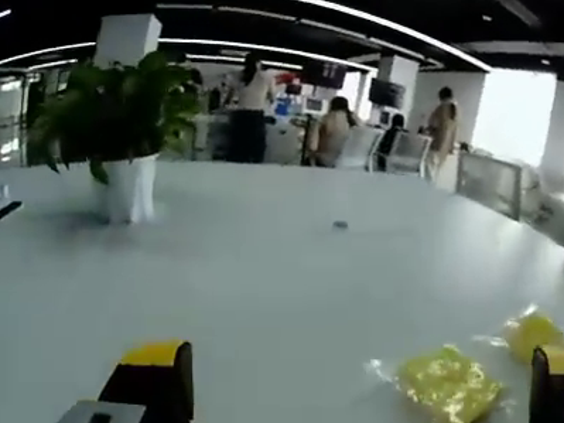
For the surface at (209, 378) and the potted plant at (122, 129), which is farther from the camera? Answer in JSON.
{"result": "potted plant at (122, 129)"}
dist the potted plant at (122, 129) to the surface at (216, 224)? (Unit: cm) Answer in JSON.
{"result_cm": 25.3}
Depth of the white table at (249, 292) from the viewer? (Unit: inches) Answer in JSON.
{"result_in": 15.3}
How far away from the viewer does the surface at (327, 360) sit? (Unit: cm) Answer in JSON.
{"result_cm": 28.6}
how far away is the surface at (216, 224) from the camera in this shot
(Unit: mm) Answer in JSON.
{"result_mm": 569}
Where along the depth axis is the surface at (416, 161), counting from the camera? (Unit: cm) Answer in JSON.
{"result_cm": 275.7}
